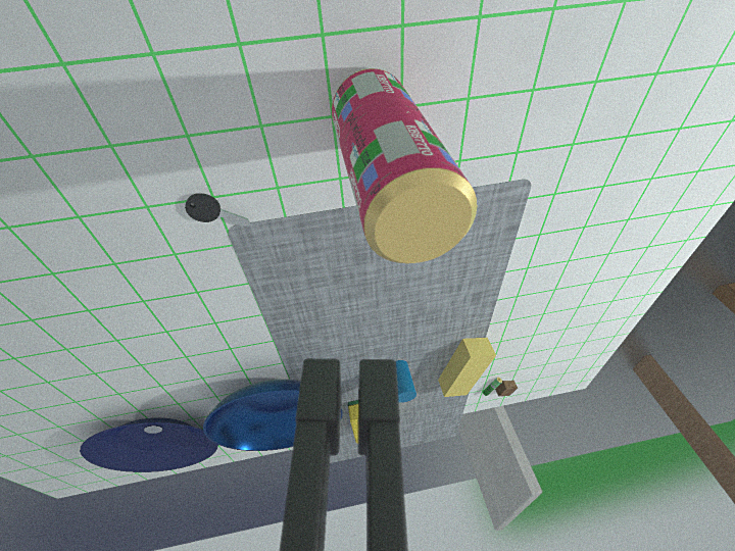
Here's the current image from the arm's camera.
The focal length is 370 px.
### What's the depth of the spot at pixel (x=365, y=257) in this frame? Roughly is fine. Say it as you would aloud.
thirty-six centimetres

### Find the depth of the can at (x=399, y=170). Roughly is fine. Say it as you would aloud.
sixteen centimetres

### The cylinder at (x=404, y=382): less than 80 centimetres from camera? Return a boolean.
true

